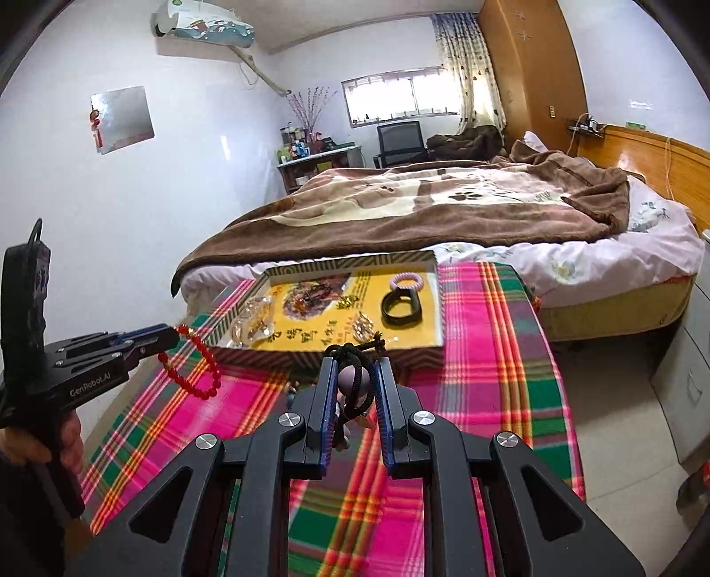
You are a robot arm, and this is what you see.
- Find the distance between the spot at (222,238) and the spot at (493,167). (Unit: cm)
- ~168 cm
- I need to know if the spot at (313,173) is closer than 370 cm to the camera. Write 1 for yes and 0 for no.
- 1
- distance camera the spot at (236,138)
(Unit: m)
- The camera is 1.80 m from the spot at (236,138).
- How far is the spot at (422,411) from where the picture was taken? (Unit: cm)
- The depth is 8 cm.
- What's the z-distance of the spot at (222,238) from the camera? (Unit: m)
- About 0.87 m from the camera.
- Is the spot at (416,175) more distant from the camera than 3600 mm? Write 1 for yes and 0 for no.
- 0
